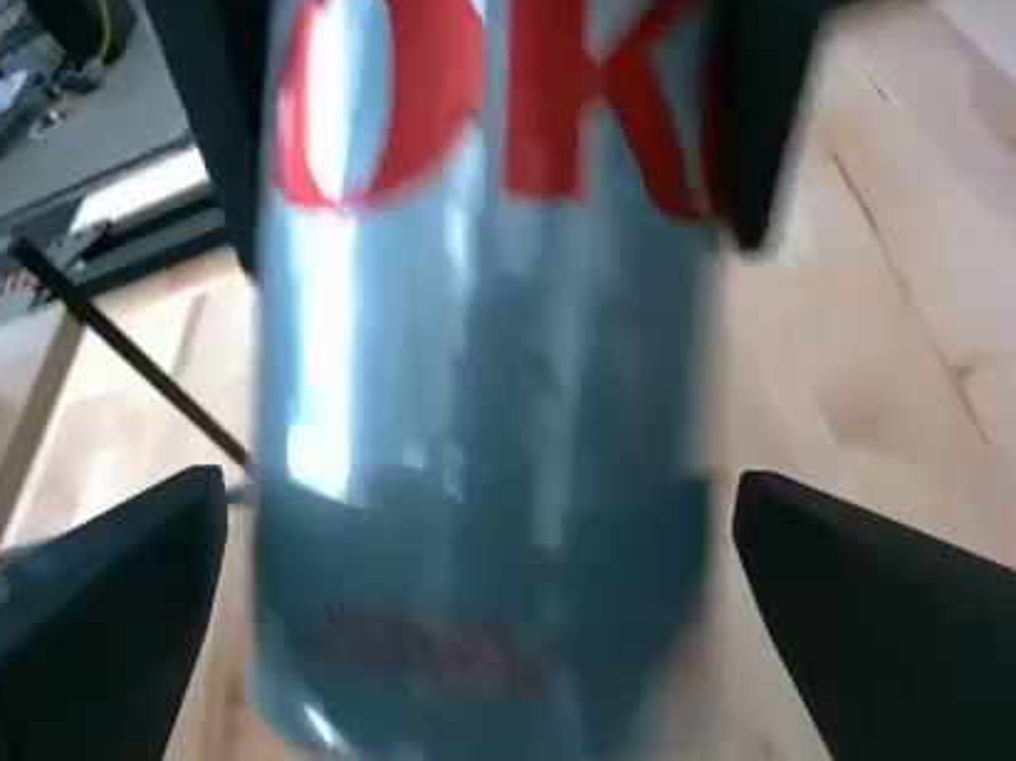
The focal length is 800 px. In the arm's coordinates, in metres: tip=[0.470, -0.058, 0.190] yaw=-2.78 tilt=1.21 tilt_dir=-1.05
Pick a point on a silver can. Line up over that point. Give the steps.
Silver can: at (488, 245)
Spot straight below the gripper: (484, 502)
Error right in the picture ~ 0.015 m
Error up in the picture ~ 0.001 m
Picture right, in the arm's axes = (cos(yaw), sin(yaw)) = (cos(-2.78), sin(-2.78)) = (-0.935, -0.354)
Picture up, in the arm's axes = (-sin(yaw), cos(yaw)) = (0.354, -0.935)
Move = error right * picture right + error up * picture up = 0.015 * (-0.935, -0.354) + 0.001 * (0.354, -0.935) = (-0.014, -0.006) m
New position = tip + move = (0.470, -0.058) + (-0.014, -0.006) = (0.456, -0.064) m
Distance to move = sqrt((-0.014)**2 + (-0.006)**2) = 0.015 m
Lined up before moving (within 0.02 m)? 0.015 < 0.02, so yes
